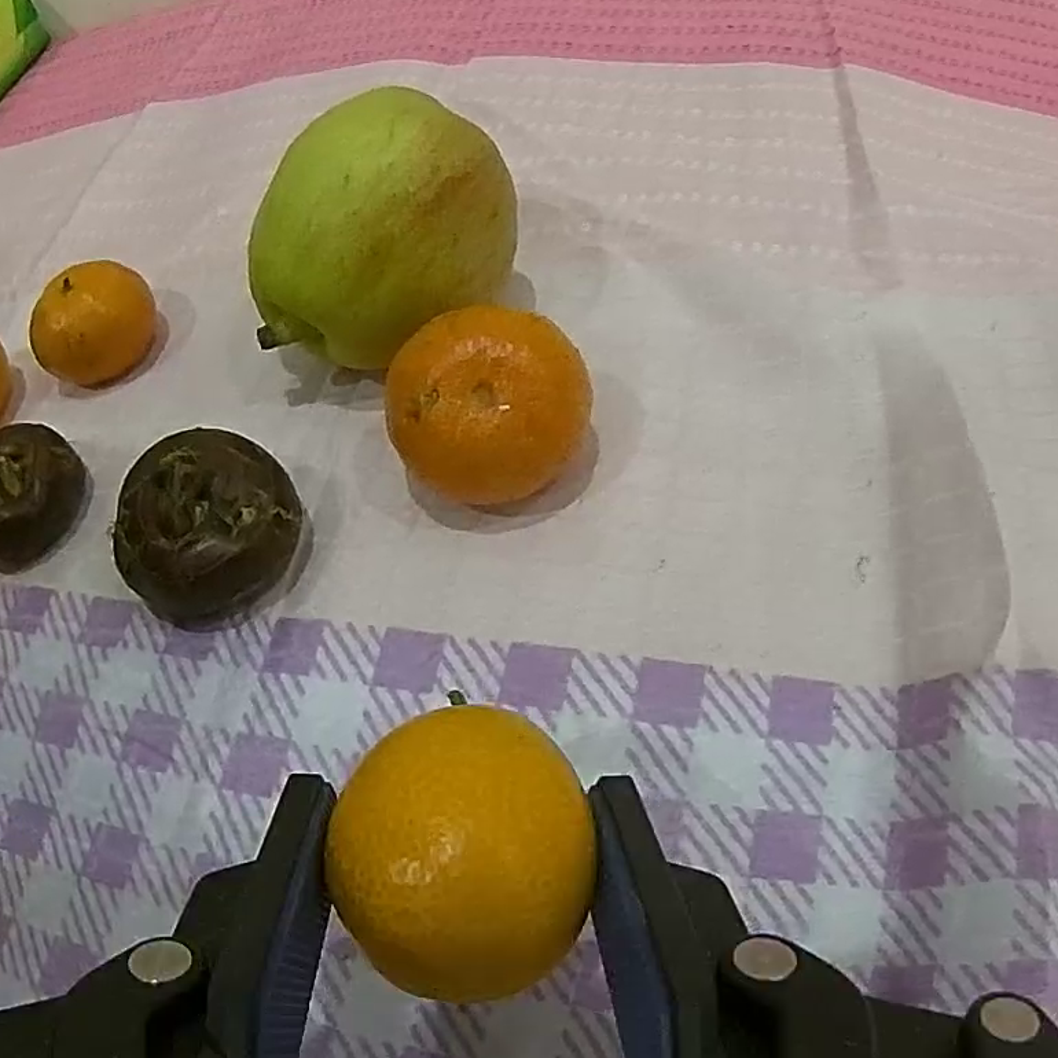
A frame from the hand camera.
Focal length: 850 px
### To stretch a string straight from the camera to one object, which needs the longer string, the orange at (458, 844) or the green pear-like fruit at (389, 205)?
the green pear-like fruit

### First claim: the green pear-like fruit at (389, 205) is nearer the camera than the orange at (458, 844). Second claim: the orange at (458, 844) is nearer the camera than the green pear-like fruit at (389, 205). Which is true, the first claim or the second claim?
the second claim

